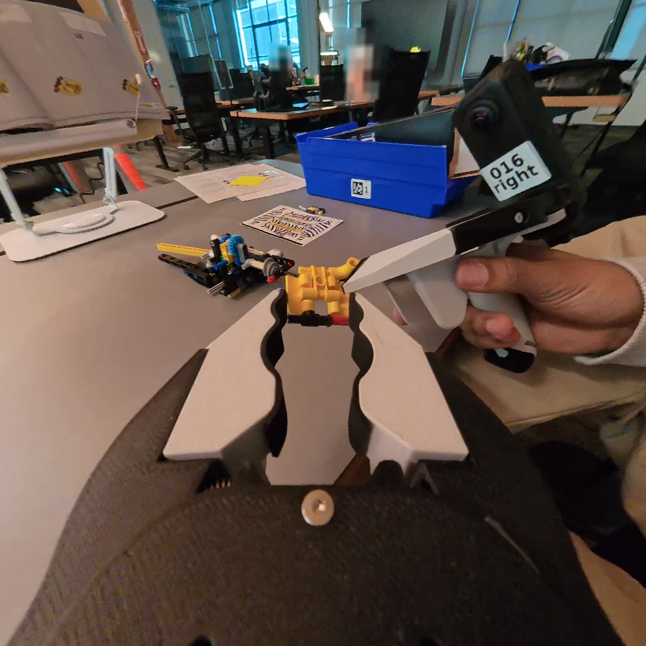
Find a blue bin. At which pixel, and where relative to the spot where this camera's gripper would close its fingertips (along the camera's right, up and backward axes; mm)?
(377, 168), offset (89, 239, -291)

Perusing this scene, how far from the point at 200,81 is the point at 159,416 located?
14.883 ft

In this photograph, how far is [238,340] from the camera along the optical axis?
9.8 cm

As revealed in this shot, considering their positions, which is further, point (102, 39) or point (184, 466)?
point (102, 39)

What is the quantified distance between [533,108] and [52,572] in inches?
11.18

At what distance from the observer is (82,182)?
3179 millimetres

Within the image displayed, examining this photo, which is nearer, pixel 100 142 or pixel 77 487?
pixel 77 487

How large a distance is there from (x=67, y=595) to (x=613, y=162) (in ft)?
7.497

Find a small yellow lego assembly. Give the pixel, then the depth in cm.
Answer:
(316,285), 15.0 cm

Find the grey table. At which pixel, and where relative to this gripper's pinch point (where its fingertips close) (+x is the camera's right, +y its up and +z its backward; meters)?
[87, 349], offset (-0.220, -0.039, -0.101)

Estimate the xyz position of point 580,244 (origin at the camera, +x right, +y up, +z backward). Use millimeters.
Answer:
(266, 81, -280)

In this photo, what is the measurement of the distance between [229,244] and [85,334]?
16.8 centimetres

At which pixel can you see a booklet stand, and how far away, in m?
(80, 223), 0.461 m

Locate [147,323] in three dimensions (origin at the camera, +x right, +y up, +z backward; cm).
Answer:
(-18.0, -0.1, -27.9)

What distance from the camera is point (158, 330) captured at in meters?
0.270

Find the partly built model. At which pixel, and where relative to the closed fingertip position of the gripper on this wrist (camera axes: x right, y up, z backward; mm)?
[230,262], offset (-101, 52, -143)

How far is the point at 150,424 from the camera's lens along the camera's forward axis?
69 millimetres

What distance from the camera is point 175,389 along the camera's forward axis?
0.259ft

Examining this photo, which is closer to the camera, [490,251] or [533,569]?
[533,569]

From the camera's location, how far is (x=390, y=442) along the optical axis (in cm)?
6.7

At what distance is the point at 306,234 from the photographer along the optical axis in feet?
1.394

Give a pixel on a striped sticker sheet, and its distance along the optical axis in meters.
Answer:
(292, 223), 0.456 meters

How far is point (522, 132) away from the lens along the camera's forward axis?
0.176 meters
